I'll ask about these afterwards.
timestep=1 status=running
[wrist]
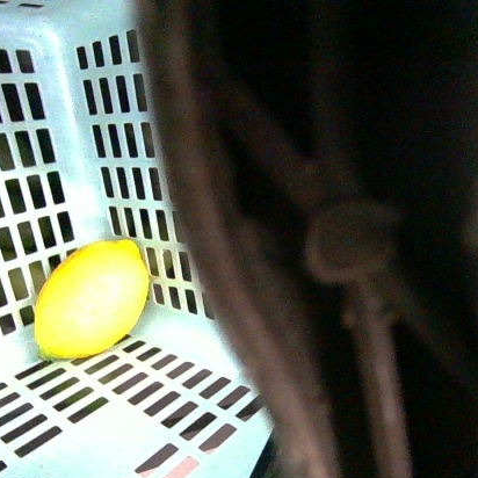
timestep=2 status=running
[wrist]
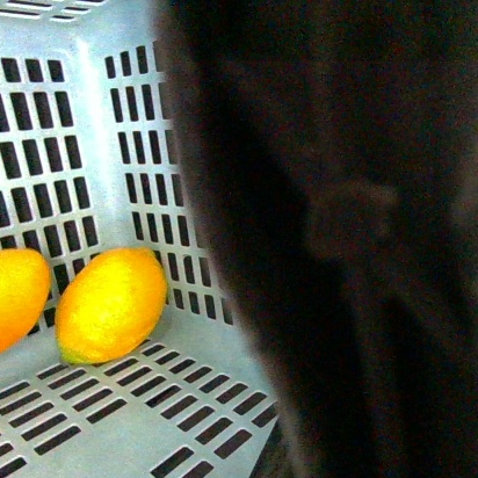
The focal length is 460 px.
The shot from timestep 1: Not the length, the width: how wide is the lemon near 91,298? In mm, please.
73
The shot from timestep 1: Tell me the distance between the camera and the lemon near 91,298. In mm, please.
302
